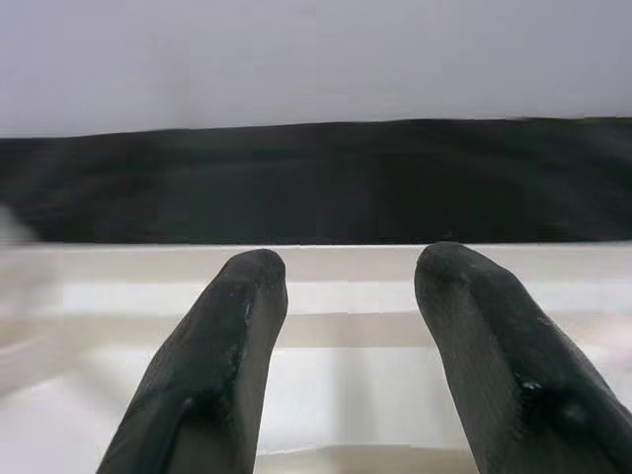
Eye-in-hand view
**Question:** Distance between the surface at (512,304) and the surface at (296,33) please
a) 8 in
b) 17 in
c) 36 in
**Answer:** b) 17 in

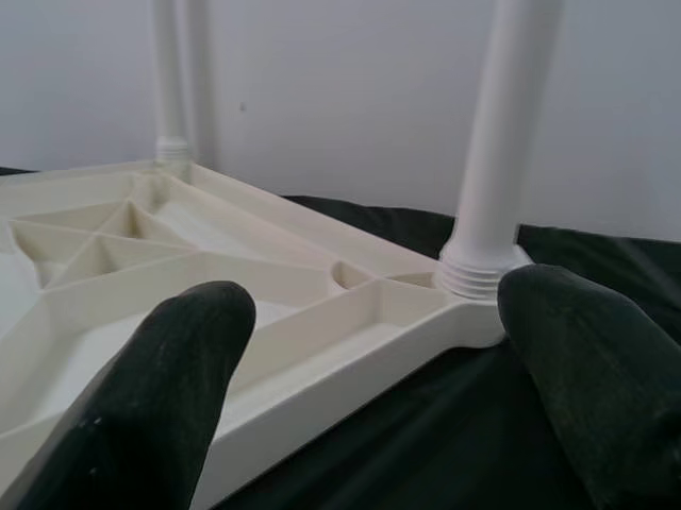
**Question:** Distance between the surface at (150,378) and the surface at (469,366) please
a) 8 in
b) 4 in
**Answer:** a) 8 in

